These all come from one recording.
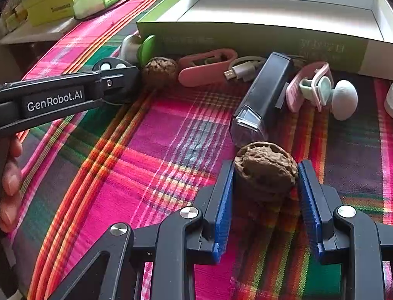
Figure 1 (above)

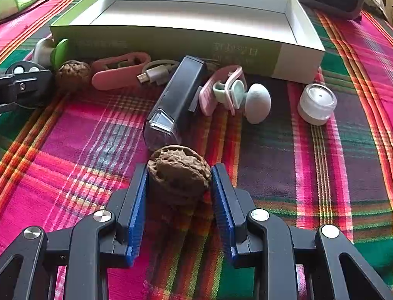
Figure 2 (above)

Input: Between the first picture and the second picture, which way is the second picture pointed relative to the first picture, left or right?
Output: Right.
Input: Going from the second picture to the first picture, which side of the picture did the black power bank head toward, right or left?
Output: Right.
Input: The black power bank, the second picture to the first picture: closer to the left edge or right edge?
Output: Right edge.
